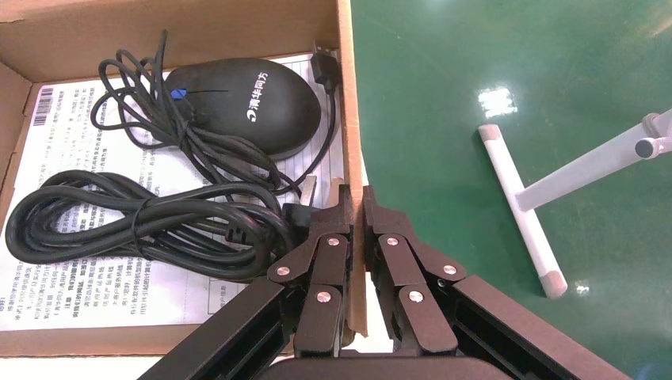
**Question:** Say whether the spot at (318,32) is located less than 10 centimetres from the camera that shot this.
**Answer:** no

**Question:** Find a mouse and give the pixel. It may not be in the frame, in which case answer "can't see it".
**Answer:** (245,102)

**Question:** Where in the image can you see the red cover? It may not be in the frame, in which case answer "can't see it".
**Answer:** can't see it

**Question:** distance camera the spot at (150,217)
Answer in cm.
**Answer:** 18.1 centimetres

